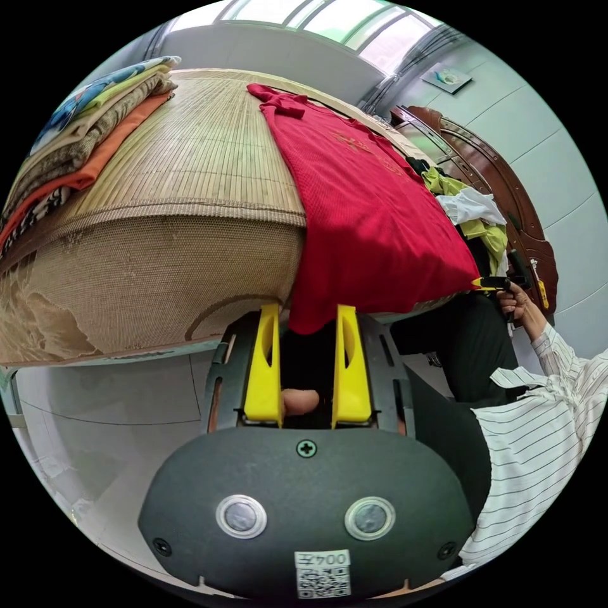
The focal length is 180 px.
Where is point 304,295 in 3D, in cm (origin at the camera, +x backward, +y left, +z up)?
(-20.1, 0.2, 1.6)

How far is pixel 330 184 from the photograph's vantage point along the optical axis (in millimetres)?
188

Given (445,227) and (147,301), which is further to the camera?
(445,227)

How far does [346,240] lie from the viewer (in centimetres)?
17.7

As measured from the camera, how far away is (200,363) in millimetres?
649

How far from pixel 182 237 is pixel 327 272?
144mm

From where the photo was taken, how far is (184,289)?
0.143 m

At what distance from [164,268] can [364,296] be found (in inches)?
9.27

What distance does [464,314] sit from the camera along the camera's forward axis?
493 millimetres

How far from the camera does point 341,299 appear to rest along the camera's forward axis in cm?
22.6

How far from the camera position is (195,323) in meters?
0.185

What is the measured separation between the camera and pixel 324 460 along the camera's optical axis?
1.69 inches

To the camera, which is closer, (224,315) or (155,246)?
(155,246)

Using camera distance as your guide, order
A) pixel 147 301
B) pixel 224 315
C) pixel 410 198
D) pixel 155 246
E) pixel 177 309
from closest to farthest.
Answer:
1. pixel 155 246
2. pixel 147 301
3. pixel 177 309
4. pixel 224 315
5. pixel 410 198

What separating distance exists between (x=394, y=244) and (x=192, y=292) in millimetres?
243

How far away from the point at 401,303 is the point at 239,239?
0.281 m

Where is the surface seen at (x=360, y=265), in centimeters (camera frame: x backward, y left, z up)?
(-20.1, -6.4, 5.2)

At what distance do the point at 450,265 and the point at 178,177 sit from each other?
1.592 ft

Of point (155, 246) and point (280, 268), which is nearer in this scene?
point (155, 246)

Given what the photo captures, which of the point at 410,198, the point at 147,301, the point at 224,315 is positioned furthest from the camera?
the point at 410,198

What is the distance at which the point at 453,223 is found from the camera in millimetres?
615

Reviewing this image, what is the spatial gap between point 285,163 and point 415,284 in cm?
27.2

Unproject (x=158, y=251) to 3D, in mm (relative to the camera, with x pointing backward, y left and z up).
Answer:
(-107, 115, 45)
